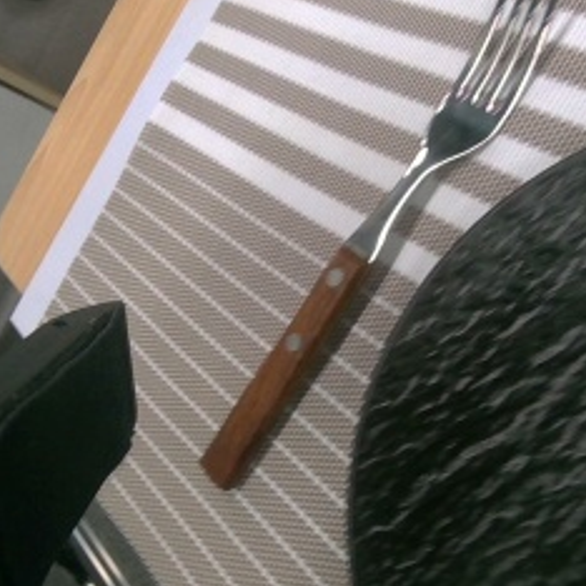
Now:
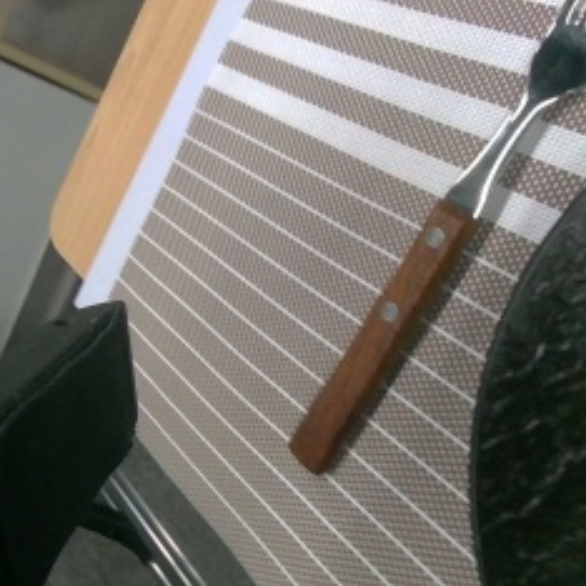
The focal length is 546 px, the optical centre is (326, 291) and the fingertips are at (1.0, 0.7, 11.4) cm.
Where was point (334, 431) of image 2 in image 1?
[241, 450]
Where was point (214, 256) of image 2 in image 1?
[145, 281]
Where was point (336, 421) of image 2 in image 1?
[243, 441]
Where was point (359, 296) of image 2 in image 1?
[272, 326]
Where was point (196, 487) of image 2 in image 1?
[116, 500]
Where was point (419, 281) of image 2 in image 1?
[319, 316]
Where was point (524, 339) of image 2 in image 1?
[400, 372]
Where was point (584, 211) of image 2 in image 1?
[455, 262]
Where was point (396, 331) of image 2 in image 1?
[298, 360]
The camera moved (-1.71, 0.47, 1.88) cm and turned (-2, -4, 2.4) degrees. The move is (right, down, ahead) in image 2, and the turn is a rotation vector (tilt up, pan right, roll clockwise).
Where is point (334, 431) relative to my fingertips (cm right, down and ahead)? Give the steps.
In image 1: (241, 450)
Lens distortion: small
With the camera's turn undone = (241, 450) rotated by (2, 4, -2.4) degrees = (286, 431)
Shift in x = 286 - 334 = -48 px
Pixels from centre = 286 - 326 = -40 px
Depth = (focal length * move right - pixels from centre * move ahead) / shift = (546 * (-1.71) - (-40) * 1.88) / (-48) = (-933.66 - (-75.2)) / (-48) = -858.46 / (-48) = 17.9 cm
Right of the camera = (x - centre x) * depth / focal length = (334 - 326) * 17.9 / 546 = 0.3 cm
Down from the camera = (y - centre y) * depth / focal length = (431 - 291) * 17.9 / 546 = 4.6 cm
From the fingertips = (right, down, depth) - fingertips = (0.3, 4.6, 17.9) - (1.0, 0.7, 11.4) = (-0.7, 3.9, 6.5) cm
If I closed now, would that point be between the fingertips? no
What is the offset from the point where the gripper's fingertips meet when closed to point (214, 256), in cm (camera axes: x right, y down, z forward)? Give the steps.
In image 1: (145, 281)
Lens distortion: small
With the camera's turn undone = (145, 281) rotated by (2, 4, -2.4) degrees = (186, 269)
Shift in x = 186 - 214 = -28 px
Pixels from centre = 186 - 326 = -140 px
Depth = (focal length * move right - pixels from centre * move ahead) / shift = (546 * (-1.71) - (-140) * 1.88) / (-28) = (-933.66 - (-263.2)) / (-28) = -670.46 / (-28) = 23.9 cm
Right of the camera = (x - centre x) * depth / focal length = (214 - 326) * 23.9 / 546 = -4.9 cm
Down from the camera = (y - centre y) * depth / focal length = (256 - 291) * 23.9 / 546 = -1.5 cm
From the fingertips = (right, down, depth) - fingertips = (-4.9, -1.5, 23.9) - (1.0, 0.7, 11.4) = (-5.9, -2.2, 12.5) cm
If I closed now, would that point be between the fingertips? no
